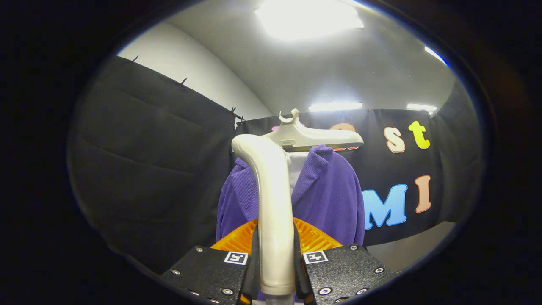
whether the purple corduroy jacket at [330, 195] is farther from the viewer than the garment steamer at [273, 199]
yep
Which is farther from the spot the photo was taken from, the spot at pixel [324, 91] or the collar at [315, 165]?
the spot at pixel [324, 91]
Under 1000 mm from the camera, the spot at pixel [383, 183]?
yep
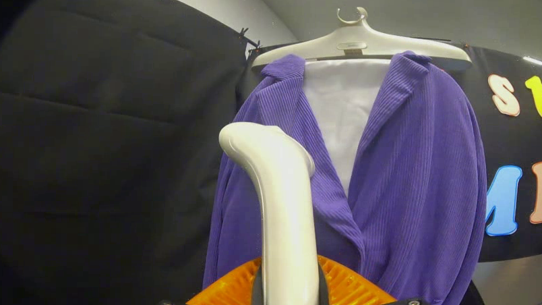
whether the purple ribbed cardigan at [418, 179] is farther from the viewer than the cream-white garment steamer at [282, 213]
yep
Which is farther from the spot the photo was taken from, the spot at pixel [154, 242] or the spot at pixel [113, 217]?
the spot at pixel [154, 242]
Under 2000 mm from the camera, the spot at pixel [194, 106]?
yep
